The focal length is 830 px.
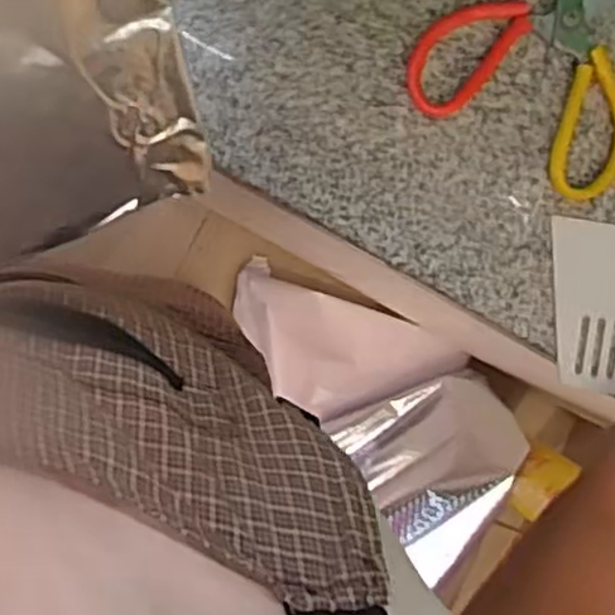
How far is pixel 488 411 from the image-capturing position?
137.4 centimetres

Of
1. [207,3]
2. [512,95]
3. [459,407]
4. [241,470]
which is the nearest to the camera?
[241,470]

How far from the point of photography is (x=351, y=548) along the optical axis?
0.963ft

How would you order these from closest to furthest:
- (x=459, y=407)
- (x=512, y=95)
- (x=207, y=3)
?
(x=207, y=3)
(x=512, y=95)
(x=459, y=407)

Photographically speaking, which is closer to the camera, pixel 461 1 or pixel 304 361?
pixel 461 1

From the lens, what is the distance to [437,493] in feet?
4.182

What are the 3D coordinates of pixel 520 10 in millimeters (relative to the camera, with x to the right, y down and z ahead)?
(145, -204, 568)

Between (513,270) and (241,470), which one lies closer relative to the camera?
(241,470)

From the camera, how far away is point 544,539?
1.807 ft

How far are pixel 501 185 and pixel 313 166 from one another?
0.134 meters

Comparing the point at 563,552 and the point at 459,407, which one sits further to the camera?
the point at 459,407

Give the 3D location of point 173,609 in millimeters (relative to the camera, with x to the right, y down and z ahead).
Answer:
(-41, 90, 254)

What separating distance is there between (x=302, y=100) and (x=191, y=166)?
281mm

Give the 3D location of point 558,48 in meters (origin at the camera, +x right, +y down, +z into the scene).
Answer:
(0.175, -0.182, 0.586)

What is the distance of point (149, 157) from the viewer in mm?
273

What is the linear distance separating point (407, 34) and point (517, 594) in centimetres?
36.7

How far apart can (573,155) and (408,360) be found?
0.915 m

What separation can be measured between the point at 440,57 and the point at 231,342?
270 mm

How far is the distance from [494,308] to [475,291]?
0.061 ft

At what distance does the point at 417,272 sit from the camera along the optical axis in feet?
1.915

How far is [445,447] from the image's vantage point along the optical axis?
4.448 feet

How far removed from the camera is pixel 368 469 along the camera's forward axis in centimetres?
139.6

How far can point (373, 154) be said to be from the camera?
1.859 ft
